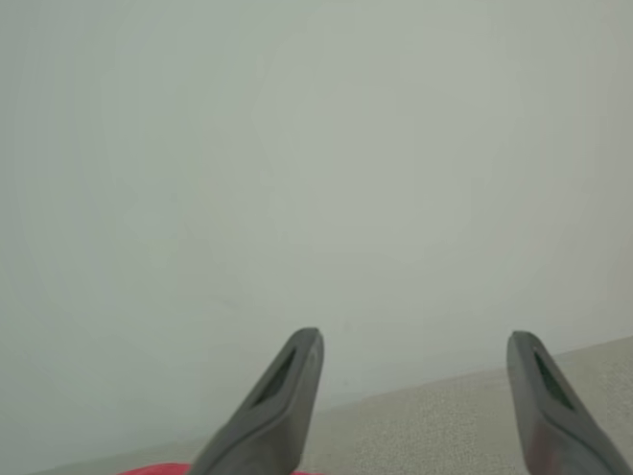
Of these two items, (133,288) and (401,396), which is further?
(133,288)

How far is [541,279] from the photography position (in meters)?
0.629

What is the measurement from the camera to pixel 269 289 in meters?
0.704

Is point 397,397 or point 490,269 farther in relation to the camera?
point 490,269

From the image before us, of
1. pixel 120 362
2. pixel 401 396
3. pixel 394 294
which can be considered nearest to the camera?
pixel 401 396

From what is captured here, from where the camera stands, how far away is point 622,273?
0.605m

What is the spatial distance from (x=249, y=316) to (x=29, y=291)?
32.0cm

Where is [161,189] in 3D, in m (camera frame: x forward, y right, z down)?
(0.700, -0.204, -0.062)

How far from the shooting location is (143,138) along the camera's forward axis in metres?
0.690

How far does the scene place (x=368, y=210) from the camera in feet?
2.144

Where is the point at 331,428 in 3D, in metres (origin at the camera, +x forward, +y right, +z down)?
(0.409, 0.012, 0.168)

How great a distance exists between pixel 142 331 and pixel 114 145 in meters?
0.266

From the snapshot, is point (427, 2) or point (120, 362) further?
point (120, 362)

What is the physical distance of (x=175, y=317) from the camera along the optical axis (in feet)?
2.424

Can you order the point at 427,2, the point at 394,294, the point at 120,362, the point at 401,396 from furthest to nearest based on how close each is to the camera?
the point at 120,362 > the point at 394,294 > the point at 427,2 > the point at 401,396

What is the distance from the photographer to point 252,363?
73.5cm

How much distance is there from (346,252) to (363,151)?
14.2cm

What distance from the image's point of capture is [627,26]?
1.770 ft

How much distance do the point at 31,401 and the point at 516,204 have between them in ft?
2.630

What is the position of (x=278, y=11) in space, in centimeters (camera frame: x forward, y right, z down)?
(62.4, -4.4, -27.9)

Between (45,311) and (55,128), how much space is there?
0.266 meters

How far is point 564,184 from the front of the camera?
0.595 m

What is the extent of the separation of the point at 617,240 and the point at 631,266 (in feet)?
0.155
